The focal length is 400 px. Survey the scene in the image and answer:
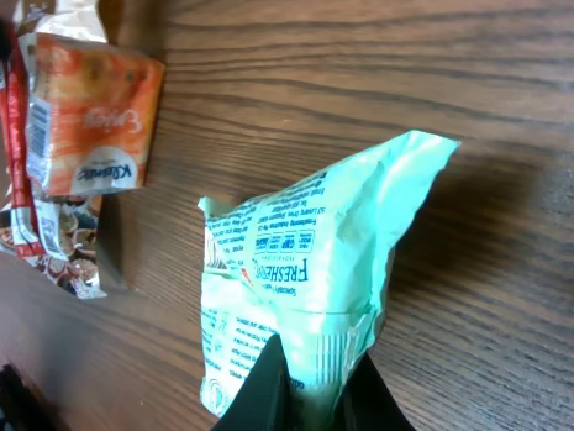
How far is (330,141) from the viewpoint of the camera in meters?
0.147

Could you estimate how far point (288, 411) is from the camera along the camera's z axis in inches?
3.01

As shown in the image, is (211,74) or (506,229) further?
(211,74)

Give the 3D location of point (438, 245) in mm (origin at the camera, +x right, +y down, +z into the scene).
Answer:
(48, 9, 123)

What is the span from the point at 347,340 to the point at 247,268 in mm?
34

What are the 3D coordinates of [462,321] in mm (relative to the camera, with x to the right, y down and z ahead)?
(55, 33, 120)

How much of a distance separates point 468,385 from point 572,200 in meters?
0.065

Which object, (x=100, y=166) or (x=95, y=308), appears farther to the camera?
(x=95, y=308)

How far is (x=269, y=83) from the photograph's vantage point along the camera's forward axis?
0.165 metres

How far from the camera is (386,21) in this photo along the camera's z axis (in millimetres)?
126

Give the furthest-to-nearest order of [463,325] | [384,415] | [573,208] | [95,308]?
[95,308], [463,325], [573,208], [384,415]

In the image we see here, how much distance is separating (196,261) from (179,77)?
3.73 inches

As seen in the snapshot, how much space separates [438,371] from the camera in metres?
0.128

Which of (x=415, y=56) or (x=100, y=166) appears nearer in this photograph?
(x=415, y=56)

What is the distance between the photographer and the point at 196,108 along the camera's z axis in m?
0.200

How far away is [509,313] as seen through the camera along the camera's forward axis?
110mm

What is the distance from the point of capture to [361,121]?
0.137 m

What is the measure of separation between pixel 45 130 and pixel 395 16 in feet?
0.546

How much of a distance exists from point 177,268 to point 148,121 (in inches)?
3.23

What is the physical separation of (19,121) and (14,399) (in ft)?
1.126

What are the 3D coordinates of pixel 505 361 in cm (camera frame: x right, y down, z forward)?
(6.4, 4.3, 11.2)

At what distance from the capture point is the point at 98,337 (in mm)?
319

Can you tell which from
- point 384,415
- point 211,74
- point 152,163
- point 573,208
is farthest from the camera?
point 152,163
